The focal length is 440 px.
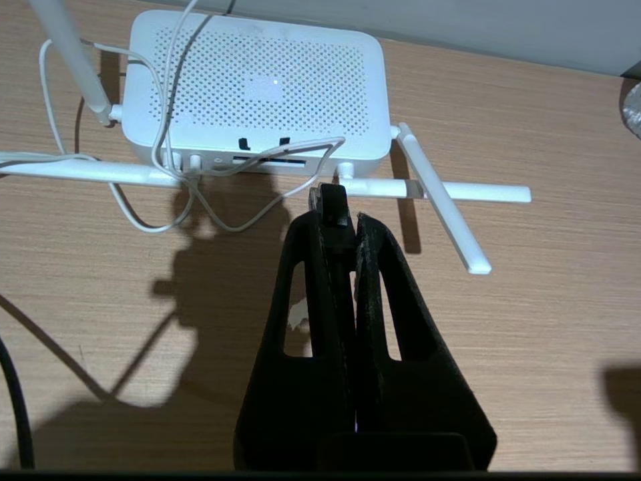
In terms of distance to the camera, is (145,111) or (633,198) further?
(633,198)

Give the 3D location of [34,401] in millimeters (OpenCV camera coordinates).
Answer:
(-181, 102, 262)

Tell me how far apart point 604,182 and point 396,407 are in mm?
429

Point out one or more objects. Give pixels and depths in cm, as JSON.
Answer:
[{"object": "perforated white router", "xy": [257, 87], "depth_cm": 32.9}, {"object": "small black connector", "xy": [331, 203], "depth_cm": 13.0}]

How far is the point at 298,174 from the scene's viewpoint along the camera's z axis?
0.345 metres

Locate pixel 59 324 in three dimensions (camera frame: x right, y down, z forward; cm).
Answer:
(-17.4, 5.6, 27.9)

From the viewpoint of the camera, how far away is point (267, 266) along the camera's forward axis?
12.64 inches

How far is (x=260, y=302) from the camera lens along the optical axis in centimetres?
31.2

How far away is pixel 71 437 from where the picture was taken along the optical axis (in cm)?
26.1

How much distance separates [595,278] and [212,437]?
1.097 ft

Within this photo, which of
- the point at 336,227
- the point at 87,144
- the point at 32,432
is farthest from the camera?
the point at 87,144

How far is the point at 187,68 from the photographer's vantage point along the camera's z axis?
1.048 feet

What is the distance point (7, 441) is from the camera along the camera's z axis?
9.96 inches

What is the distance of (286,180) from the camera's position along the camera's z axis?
0.344m

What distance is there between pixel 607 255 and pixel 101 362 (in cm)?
41.5

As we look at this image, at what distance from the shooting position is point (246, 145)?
0.311 m

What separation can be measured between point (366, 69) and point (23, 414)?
345 mm

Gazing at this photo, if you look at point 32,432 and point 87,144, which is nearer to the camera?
point 32,432
